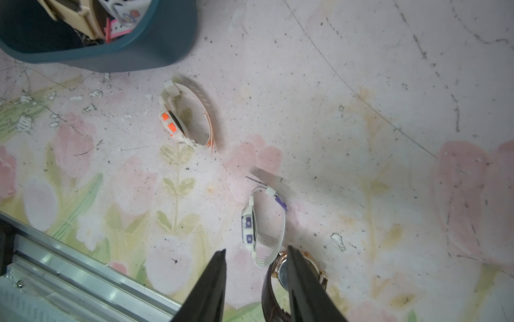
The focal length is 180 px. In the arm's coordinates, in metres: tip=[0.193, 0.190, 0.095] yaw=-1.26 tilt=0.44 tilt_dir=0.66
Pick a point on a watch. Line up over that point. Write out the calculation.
Watch: pixel (249, 223)
Where the gripper would land: (269, 207)
Offset right in the image ≈ -0.014 m
Offset up in the image ≈ -0.004 m
Image right, in the arm's axes = (cos(yaw), sin(yaw)) = (cos(-1.26), sin(-1.26)) = (0.306, -0.952)
Image up, in the arm's axes = (-sin(yaw), cos(yaw)) = (0.952, 0.306)
Move = offset right × image right + offset up × image up = -0.014 × (0.306, -0.952) + (-0.004) × (0.952, 0.306) = (-0.008, 0.012) m
Target = tip + move = (0.193, 0.190) + (-0.008, 0.012) = (0.185, 0.202) m
Length of the move = √((-0.008)² + 0.012²) = 0.014 m
Lined up already (within 0.02 m)? 0.014 < 0.02, so yes
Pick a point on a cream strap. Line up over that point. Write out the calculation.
Cream strap: pixel (172, 122)
Where the gripper would land: (269, 207)
Offset right in the image ≈ -0.081 m
Offset up in the image ≈ 0.075 m
Image right, in the arm's axes = (cos(yaw), sin(yaw)) = (cos(-1.26), sin(-1.26)) = (0.306, -0.952)
Image up, in the arm's axes = (-sin(yaw), cos(yaw)) = (0.952, 0.306)
Move = offset right × image right + offset up × image up = -0.081 × (0.306, -0.952) + 0.075 × (0.952, 0.306) = (0.047, 0.100) m
Target = tip + move = (0.193, 0.190) + (0.047, 0.100) = (0.240, 0.290) m
Length of the move = √(0.047² + 0.100²) = 0.110 m
Lined up already (within 0.02 m)? 0.110 ≥ 0.02, so no
